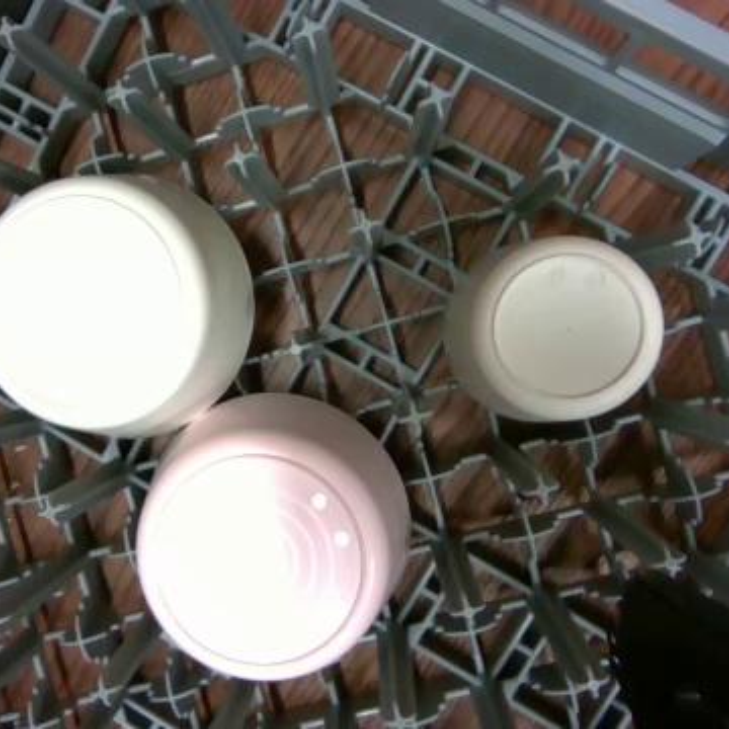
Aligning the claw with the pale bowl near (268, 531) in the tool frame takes 1.3 cm left and 8.7 cm down.
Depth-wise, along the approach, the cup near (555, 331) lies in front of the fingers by 11.8 cm.
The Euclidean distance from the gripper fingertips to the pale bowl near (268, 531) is 15.2 cm.
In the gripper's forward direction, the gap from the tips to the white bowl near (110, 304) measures 16.4 cm.
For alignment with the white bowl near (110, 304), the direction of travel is left.
